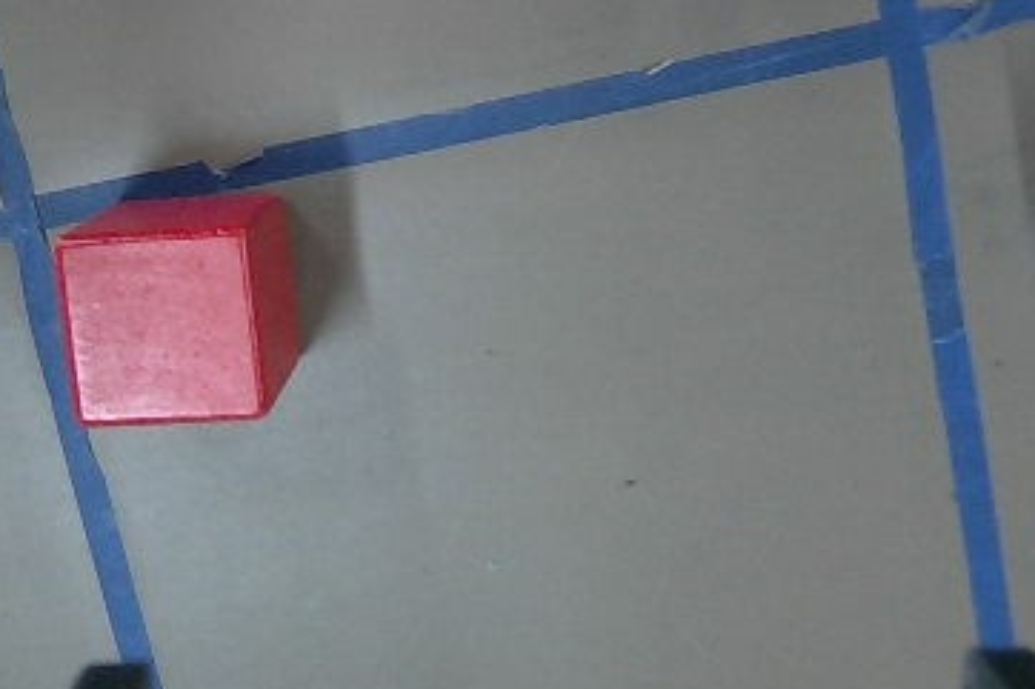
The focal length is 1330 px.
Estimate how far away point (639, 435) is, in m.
0.373
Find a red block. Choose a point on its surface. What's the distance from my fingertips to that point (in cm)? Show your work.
Where the fingertips would meet: pixel (549, 684), depth: about 16.0 cm
Red block: pixel (181, 298), depth: about 32.1 cm
Forward = object depth - fingertip depth = 32.1 - 16.0 = 16.1 cm
Right of the fingertips: about -7.7 cm
Down from the fingertips: about -3.5 cm
Distance = sqrt(forward^2 + right^2 + down^2) = sqrt(16.1^2 + (-7.7)^2 + (-3.5)^2) = 18.2 cm
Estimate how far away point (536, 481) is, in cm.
37.7
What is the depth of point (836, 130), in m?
0.354
